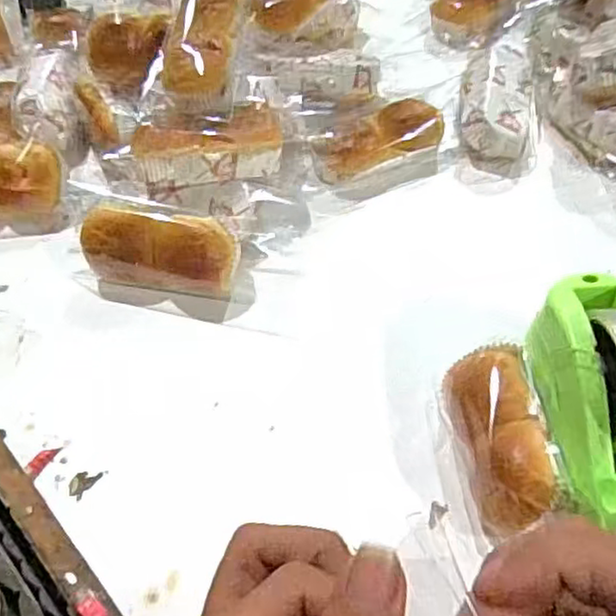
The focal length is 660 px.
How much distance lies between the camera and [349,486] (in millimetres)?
489

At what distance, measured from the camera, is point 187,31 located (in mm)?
608

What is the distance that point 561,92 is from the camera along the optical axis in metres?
0.70

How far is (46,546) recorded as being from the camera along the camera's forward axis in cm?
44.9

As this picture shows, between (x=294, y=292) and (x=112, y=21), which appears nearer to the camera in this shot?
(x=294, y=292)

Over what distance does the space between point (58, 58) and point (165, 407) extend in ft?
1.52

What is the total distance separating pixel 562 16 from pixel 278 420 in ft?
1.89

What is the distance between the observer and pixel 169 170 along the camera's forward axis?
0.58m

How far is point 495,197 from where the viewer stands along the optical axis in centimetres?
66.0

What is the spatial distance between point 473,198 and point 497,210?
0.03 metres

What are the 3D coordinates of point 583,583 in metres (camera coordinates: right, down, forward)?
(0.065, 0.065, 0.160)

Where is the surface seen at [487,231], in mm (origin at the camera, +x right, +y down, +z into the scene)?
(170, -73, 630)

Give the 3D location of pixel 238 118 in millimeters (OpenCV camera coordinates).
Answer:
(-65, -178, 612)

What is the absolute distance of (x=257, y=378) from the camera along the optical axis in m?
0.55

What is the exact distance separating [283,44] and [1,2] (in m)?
0.40

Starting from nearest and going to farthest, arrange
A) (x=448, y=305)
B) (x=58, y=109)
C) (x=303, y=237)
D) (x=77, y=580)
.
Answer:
(x=77, y=580) → (x=448, y=305) → (x=303, y=237) → (x=58, y=109)

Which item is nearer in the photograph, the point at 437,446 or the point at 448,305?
the point at 437,446

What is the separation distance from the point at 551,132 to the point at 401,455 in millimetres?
422

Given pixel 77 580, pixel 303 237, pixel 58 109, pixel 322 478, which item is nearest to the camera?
pixel 77 580

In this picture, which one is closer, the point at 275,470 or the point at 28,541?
the point at 28,541

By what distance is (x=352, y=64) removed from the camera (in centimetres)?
71.2

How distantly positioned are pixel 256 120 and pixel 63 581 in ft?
1.37

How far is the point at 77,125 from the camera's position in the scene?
2.342 ft
